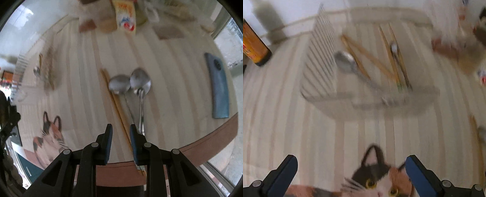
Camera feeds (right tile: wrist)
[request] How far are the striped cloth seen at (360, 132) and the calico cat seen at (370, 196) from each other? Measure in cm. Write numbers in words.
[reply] eleven centimetres
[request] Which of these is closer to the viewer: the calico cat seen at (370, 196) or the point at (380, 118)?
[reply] the calico cat seen at (370, 196)
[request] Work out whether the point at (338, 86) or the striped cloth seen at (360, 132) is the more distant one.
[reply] the point at (338, 86)
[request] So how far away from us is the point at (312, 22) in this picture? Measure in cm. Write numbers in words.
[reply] thirty-two centimetres
